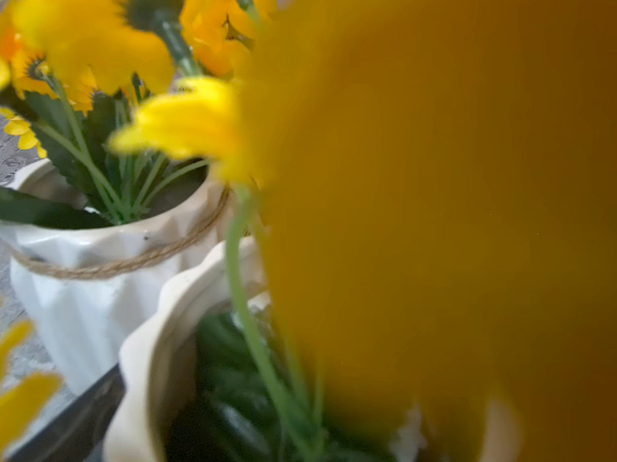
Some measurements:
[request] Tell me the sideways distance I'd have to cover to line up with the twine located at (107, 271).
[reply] 6.7 centimetres to the left
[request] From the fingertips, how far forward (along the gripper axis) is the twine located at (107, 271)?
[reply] roughly 2.1 centimetres
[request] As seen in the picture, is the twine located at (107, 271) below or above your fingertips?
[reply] above
